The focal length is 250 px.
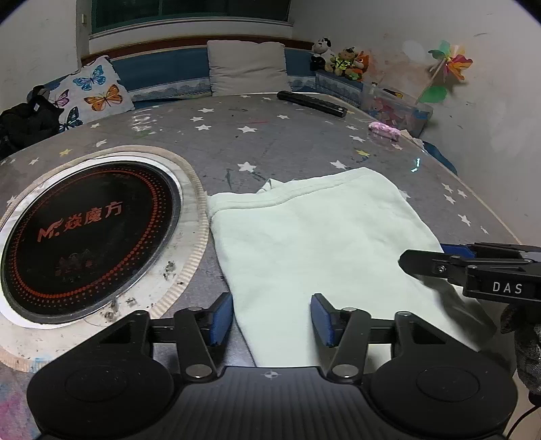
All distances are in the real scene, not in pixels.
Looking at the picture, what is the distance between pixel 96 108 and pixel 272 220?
1.518m

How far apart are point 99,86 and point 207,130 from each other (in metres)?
1.383

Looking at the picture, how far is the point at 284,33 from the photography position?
2.117 metres

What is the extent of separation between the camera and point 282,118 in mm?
430

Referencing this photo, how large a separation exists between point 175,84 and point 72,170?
1597 mm

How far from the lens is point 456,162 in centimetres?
120.4

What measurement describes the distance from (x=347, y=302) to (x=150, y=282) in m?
0.146

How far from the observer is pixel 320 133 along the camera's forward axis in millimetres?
403

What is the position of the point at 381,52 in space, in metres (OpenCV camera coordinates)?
(0.816, -1.373, 1.367)

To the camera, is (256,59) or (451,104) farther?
(256,59)

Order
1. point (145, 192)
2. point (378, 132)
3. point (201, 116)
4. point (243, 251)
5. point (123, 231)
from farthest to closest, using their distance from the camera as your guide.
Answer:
point (378, 132) > point (201, 116) > point (145, 192) > point (123, 231) > point (243, 251)

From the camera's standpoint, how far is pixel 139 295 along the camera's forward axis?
0.167 metres

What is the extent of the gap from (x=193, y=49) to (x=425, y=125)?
168.8 cm

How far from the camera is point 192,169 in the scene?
0.282 meters

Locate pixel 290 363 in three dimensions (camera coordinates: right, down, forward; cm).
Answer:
(1.0, 7.6, 13.6)

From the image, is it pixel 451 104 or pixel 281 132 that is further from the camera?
pixel 451 104

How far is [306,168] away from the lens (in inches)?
12.16

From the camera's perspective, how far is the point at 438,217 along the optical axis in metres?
0.278

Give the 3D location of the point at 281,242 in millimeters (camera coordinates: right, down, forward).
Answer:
(6, 4, 190)

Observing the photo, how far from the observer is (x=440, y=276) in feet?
0.485

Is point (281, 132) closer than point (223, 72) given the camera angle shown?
Yes

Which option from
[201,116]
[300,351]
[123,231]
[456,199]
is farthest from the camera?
[201,116]

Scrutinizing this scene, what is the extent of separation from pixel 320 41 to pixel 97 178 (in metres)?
2.311
